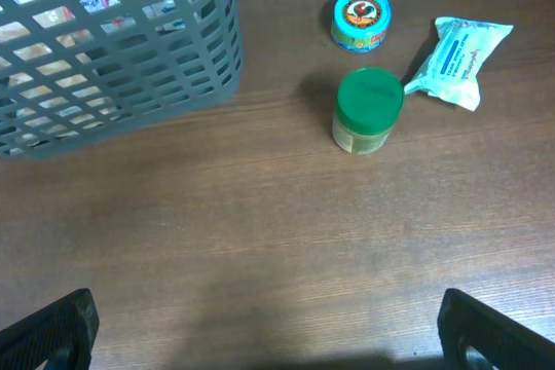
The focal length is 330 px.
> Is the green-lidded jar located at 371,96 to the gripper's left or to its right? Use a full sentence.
In the photo, the green-lidded jar located at 371,96 is found to the right of the gripper.
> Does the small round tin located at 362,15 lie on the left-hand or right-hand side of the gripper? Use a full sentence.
To center on the small round tin located at 362,15, the arm must translate right.
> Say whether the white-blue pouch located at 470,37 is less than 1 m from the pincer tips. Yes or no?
Yes.
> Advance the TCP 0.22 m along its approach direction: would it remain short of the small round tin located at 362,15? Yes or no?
Yes.
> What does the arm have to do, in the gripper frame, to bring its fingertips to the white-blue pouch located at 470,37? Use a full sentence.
You'd move 0.238 m to the right, 0.066 m up and 0.364 m forward.
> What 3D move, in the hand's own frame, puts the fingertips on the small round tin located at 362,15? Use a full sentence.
Go 0.116 m to the right, 0.091 m up and 0.406 m forward.
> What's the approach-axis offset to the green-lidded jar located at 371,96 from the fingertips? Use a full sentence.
The forward offset of the green-lidded jar located at 371,96 from the gripper's fingertips along the tool axis is 0.272 m.
